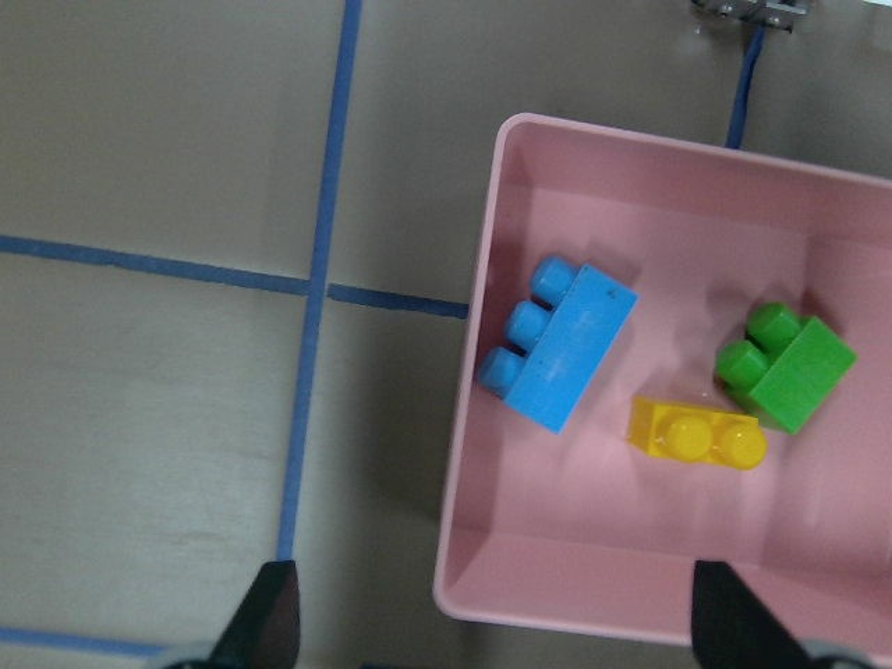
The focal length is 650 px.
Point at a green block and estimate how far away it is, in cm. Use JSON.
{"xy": [782, 372], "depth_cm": 38.1}
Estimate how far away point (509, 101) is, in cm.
39.8
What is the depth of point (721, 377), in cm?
39.9
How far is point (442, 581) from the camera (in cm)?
30.8
